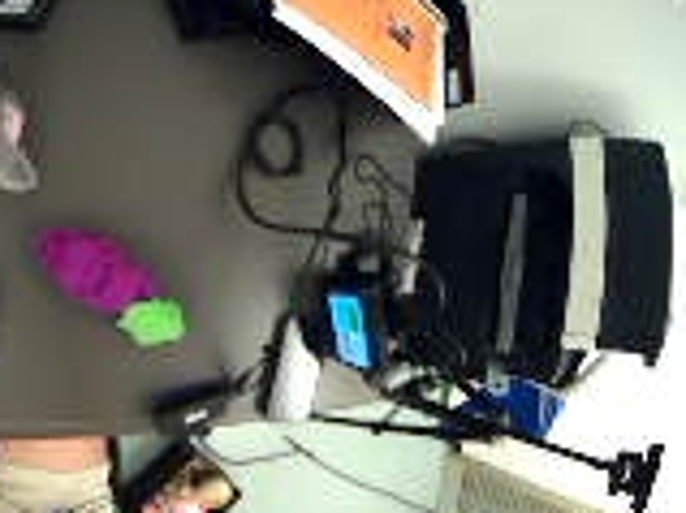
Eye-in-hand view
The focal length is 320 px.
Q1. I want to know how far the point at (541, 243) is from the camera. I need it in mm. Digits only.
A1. 866

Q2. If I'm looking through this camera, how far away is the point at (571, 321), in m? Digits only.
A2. 0.638

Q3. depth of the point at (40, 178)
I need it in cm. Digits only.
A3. 24.1

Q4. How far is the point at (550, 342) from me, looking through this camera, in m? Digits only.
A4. 0.798

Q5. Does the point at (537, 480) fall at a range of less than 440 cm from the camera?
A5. yes

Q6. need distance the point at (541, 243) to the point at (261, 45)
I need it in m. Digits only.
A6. 0.847

